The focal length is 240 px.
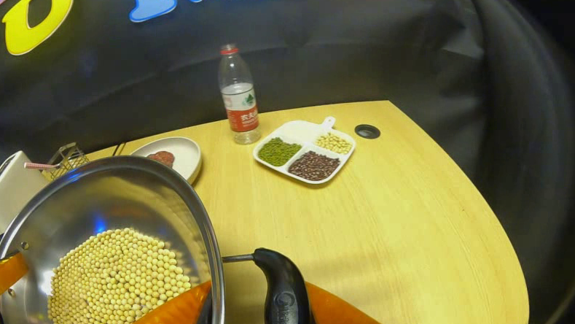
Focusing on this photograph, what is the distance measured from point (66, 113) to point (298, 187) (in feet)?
2.243

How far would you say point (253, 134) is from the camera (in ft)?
1.553

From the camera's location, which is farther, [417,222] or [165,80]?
[165,80]

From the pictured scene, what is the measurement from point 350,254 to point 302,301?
19.6 cm

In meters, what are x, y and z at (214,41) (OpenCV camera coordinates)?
(-0.147, -0.314, 0.441)

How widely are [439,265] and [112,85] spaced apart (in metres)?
0.767

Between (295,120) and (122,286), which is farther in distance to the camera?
(295,120)

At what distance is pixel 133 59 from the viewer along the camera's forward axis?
1.352 ft

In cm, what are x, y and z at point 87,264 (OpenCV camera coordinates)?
(-18.8, 10.6, 13.8)

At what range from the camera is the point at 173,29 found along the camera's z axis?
39.6 centimetres

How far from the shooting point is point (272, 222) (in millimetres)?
316

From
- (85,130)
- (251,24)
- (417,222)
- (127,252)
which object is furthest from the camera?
(85,130)

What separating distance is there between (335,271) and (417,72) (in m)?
0.588

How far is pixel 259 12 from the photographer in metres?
0.412

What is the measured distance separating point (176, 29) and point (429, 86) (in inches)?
25.69

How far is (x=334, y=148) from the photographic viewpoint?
1.391 ft

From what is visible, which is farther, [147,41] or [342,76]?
[342,76]

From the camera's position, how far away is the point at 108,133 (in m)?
0.521

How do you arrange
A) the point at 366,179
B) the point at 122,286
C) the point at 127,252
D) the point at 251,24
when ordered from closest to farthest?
the point at 122,286 < the point at 127,252 < the point at 366,179 < the point at 251,24

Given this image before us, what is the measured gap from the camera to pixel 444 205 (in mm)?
304

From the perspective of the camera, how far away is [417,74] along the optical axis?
522 mm

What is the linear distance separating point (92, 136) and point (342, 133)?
67.6 cm

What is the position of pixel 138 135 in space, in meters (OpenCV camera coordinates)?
(-0.411, -0.097, 0.553)
